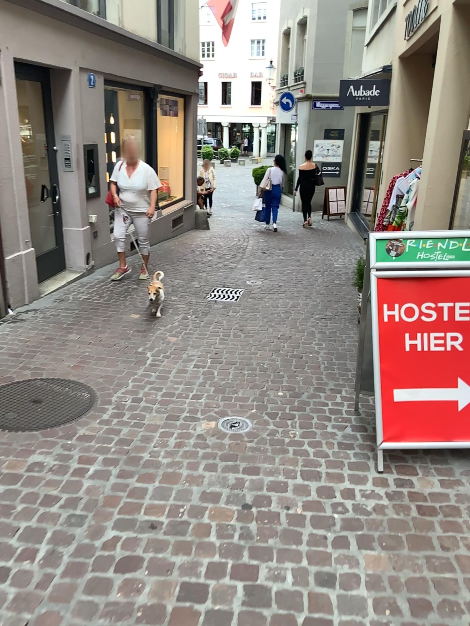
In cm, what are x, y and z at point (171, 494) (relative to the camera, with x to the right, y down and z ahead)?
(-29, 88, 243)

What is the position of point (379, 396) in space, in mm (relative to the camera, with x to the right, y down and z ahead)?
(735, 455, 2631)

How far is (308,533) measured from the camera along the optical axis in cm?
216

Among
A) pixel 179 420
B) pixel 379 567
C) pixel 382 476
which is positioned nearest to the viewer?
pixel 379 567

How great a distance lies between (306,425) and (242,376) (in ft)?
2.69

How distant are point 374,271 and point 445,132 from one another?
2312 mm

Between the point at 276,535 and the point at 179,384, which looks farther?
the point at 179,384

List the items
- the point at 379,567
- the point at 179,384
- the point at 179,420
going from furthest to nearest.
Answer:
1. the point at 179,384
2. the point at 179,420
3. the point at 379,567

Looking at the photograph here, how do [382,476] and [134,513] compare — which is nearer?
[134,513]

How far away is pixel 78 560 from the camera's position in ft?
6.63

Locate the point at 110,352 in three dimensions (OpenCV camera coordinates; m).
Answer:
(-0.98, 0.36, 4.12)

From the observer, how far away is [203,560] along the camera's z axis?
201 centimetres

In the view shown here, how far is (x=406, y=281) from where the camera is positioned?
266 cm

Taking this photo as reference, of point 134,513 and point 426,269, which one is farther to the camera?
point 426,269

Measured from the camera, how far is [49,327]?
4555 mm

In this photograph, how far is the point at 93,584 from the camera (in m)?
1.91

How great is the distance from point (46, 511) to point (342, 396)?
6.44 feet

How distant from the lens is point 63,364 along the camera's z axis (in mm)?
3857

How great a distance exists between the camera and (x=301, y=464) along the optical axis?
2.66 metres

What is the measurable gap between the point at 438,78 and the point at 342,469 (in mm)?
3383

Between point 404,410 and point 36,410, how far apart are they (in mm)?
2132

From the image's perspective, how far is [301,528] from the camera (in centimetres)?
219

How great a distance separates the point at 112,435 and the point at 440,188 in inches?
133
